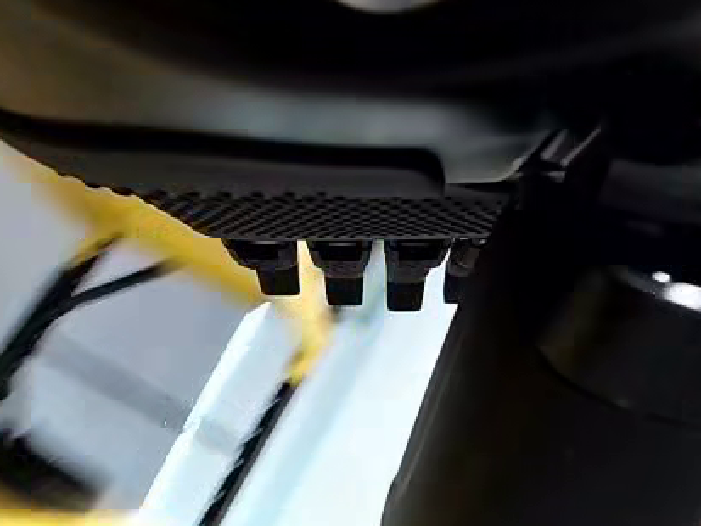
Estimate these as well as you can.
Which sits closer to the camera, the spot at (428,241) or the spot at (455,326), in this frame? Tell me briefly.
Going with the spot at (455,326).
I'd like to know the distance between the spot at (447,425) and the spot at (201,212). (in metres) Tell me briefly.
Best guess: 0.054 meters.
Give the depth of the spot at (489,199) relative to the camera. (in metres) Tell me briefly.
Estimated at 0.071 meters.
